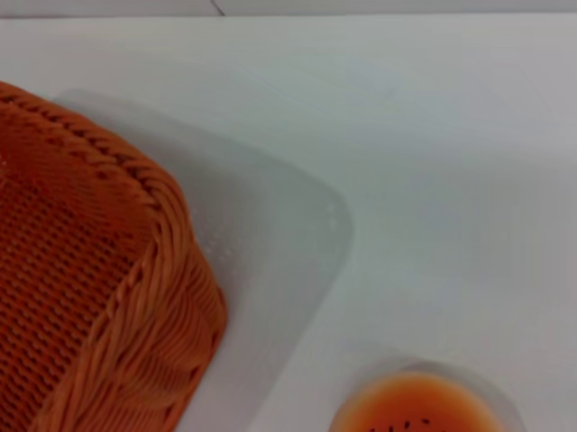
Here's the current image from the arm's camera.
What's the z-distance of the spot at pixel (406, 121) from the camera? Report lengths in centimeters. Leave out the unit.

26.5

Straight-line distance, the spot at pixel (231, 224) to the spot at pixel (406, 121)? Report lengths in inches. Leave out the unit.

4.1

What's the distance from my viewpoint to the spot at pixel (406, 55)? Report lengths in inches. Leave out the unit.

11.0

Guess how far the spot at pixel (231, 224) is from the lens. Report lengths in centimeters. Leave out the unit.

28.9

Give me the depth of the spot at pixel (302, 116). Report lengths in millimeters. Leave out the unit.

296

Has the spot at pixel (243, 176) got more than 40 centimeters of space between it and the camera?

nope

